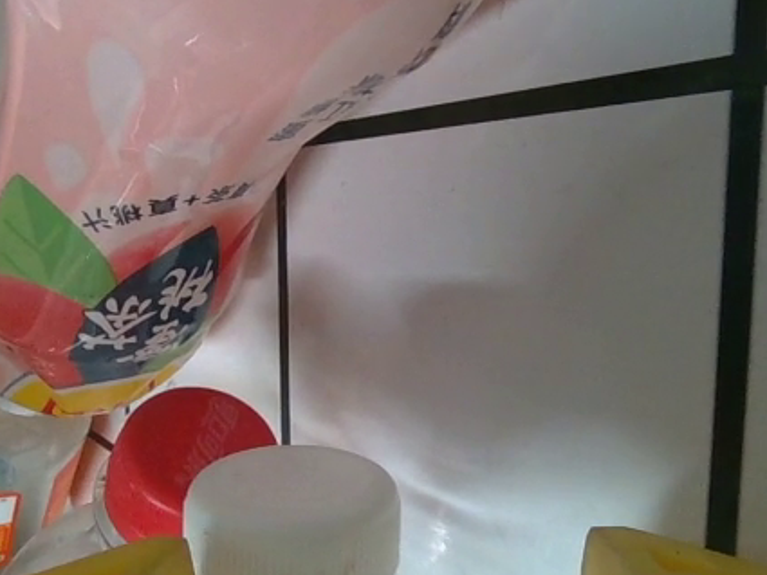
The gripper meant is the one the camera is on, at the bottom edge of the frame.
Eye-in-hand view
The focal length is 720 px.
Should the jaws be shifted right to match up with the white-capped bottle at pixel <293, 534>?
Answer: No.
